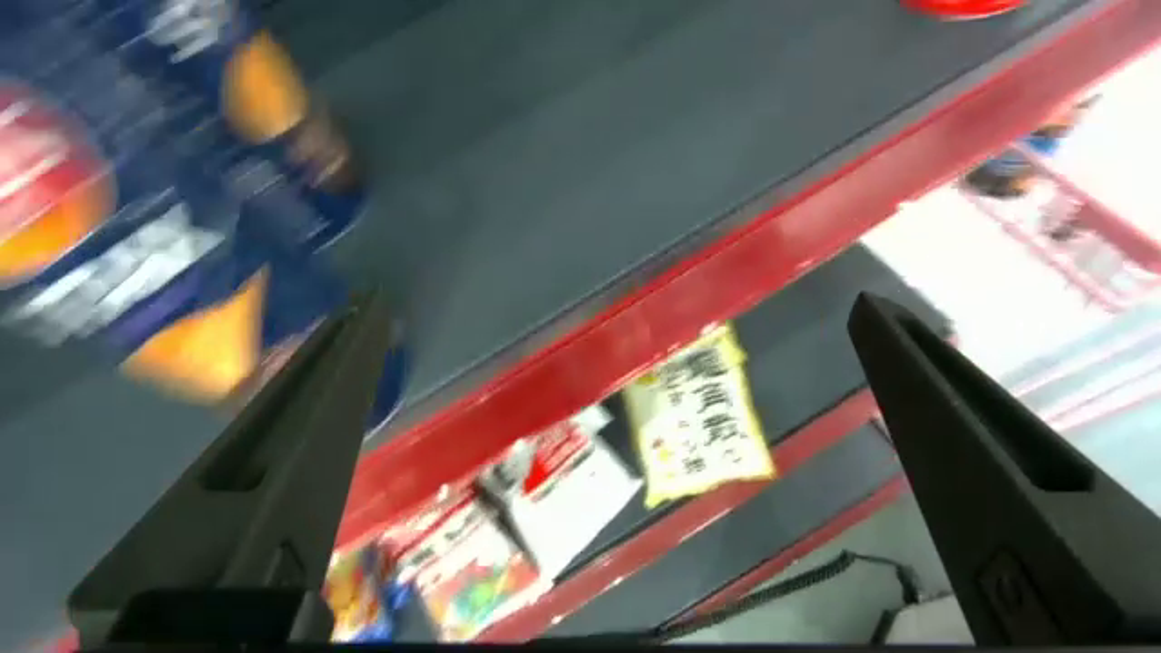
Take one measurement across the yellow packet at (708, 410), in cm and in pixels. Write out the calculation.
True size ≈ 12.7 cm
Endpoints: (633, 429), (749, 400)
Size in pixels = √((749 - 633)² + (429 - 400)²) = 120 px
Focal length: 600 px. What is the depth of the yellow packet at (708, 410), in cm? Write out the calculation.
Distance = focal length × true size / size in pixels = 600 × 12.7 / 120 = 63.5 cm
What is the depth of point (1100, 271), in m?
0.49
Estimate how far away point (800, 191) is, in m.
0.27
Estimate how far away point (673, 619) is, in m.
0.94
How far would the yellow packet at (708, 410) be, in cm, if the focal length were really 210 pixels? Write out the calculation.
Distance = focal length × true size / size in pixels = 210 × 12.7 / 120 = 22.2 cm
